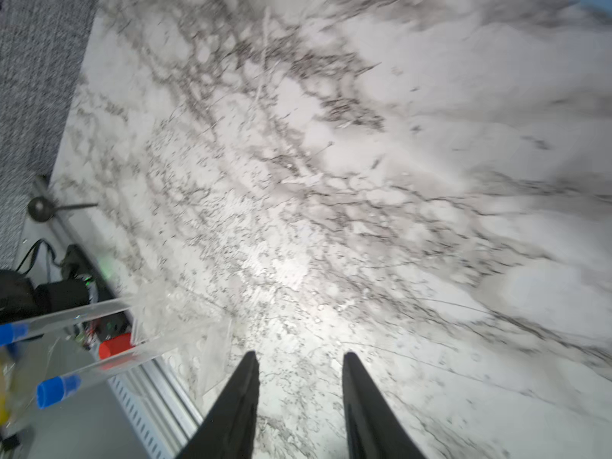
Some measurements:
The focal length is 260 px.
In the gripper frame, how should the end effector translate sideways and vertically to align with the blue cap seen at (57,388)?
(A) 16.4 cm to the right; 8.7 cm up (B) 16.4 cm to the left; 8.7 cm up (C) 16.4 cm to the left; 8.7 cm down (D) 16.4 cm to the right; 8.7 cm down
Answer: C
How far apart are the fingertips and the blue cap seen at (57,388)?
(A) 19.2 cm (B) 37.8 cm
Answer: A
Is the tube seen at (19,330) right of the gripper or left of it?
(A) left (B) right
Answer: A
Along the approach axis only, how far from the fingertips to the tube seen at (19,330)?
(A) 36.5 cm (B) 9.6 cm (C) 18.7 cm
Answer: B
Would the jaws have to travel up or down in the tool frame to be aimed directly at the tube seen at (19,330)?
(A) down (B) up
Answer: A
